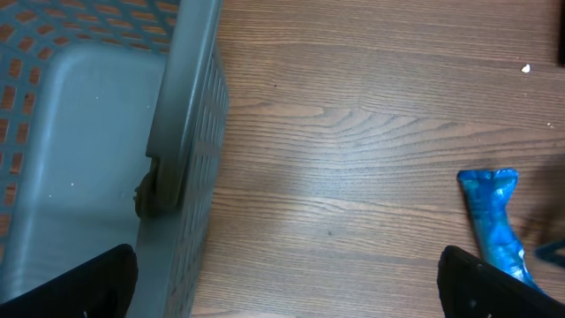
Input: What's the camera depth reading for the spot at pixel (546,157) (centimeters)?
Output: Depth: 40.1 cm.
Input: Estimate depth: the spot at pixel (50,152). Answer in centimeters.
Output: I'd say 38.1 cm.
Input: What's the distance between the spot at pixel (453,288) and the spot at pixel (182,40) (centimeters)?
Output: It comes to 16.0 cm.
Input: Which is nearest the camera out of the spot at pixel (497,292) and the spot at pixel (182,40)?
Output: The spot at pixel (497,292) sits closer.
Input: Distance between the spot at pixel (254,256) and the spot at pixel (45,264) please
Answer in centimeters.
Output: Approximately 27.8 cm.
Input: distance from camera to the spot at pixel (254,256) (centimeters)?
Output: Maybe 39.0 cm.
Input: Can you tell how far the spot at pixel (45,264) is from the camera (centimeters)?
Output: The camera is 37.7 cm from the spot at pixel (45,264).
